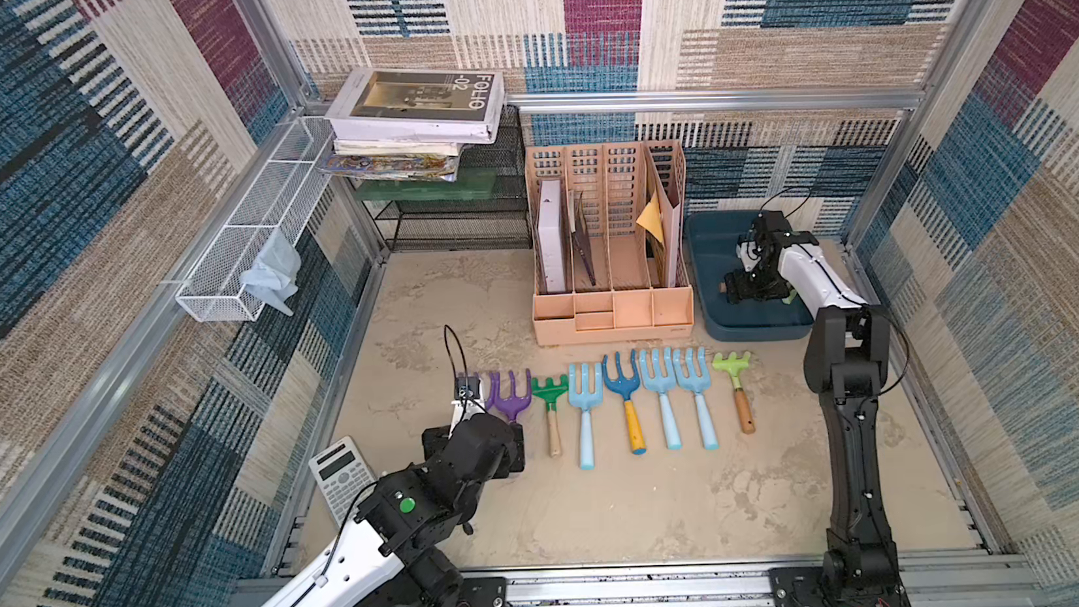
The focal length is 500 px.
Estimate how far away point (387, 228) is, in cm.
121.0
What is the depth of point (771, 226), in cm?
93.2
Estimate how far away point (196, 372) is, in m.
0.707
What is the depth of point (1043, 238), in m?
0.735
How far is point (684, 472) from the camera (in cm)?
88.3
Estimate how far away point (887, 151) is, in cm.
107.6
